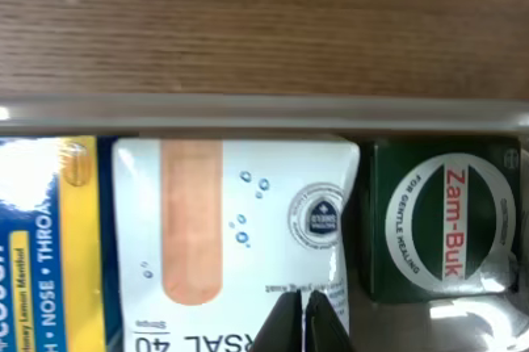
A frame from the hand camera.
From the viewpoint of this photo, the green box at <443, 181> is 16 cm away.
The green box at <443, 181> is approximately 6 cm in width.
